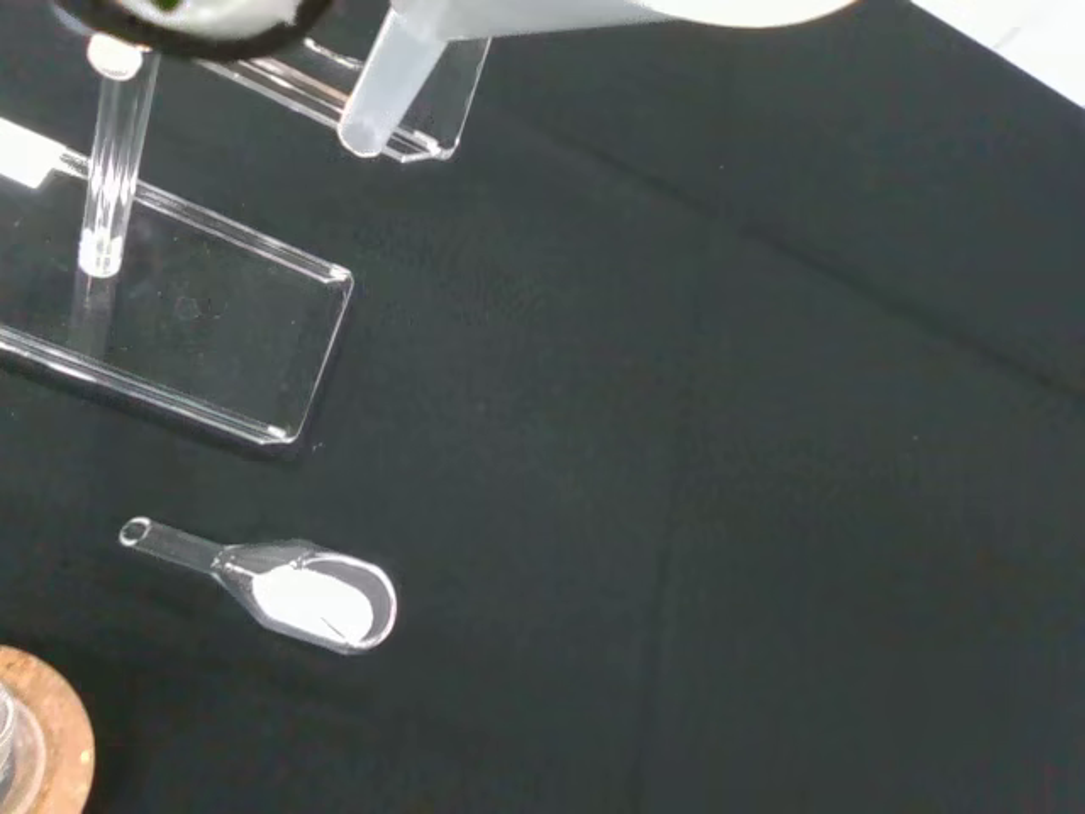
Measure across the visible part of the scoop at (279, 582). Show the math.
Actual span ≈ 11.0 cm
Edges: (120, 530), (395, 621)
Span in the image = √((395 - 120)² + (621 - 530)²) = 290 px
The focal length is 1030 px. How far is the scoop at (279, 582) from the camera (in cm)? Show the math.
Distance = focal length · actual span / span in the image = 1030 · 11.0 / 290 = 39.1 cm
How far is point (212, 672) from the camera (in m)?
0.39
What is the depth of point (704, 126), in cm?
66.8
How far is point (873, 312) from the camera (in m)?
0.66
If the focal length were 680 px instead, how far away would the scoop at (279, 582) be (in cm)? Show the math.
Distance = focal length · actual span / span in the image = 680 · 11.0 / 290 = 25.8 cm
